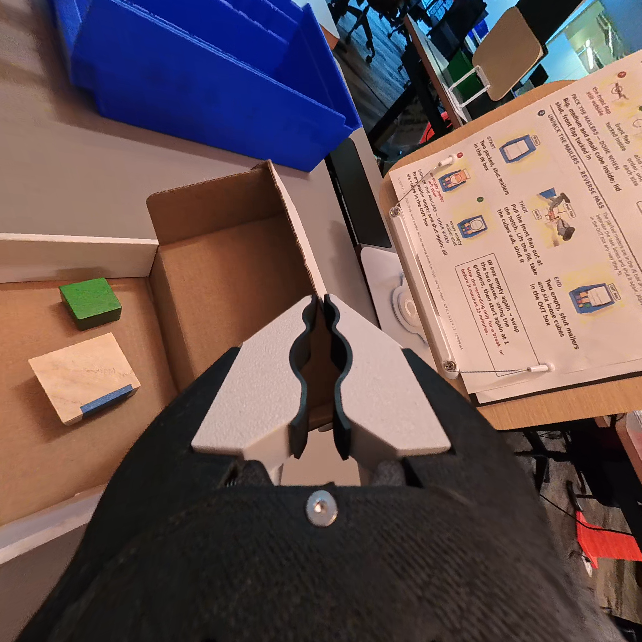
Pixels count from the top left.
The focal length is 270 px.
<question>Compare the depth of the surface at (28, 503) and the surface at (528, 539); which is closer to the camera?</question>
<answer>the surface at (528, 539)</answer>
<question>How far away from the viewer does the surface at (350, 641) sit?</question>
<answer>3.6cm</answer>
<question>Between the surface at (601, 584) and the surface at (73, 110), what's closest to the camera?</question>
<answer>the surface at (73, 110)</answer>
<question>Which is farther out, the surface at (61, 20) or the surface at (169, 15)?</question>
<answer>the surface at (169, 15)</answer>
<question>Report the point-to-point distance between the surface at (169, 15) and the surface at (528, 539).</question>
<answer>56.2cm</answer>
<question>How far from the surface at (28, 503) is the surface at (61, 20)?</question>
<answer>34.9cm</answer>
